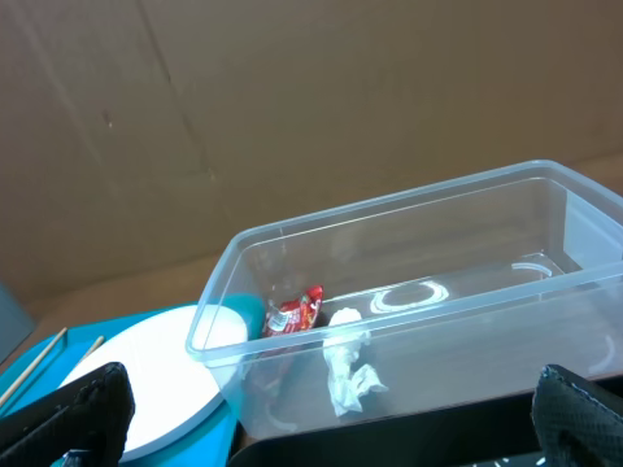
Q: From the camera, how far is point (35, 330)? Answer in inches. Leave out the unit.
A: 23.6
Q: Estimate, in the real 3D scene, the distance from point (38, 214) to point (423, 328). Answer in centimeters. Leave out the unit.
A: 60.8
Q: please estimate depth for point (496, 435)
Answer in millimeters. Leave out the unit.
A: 248
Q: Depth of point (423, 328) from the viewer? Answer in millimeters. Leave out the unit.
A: 257
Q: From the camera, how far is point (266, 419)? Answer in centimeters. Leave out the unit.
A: 31.0
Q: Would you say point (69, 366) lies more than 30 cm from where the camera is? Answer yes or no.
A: yes
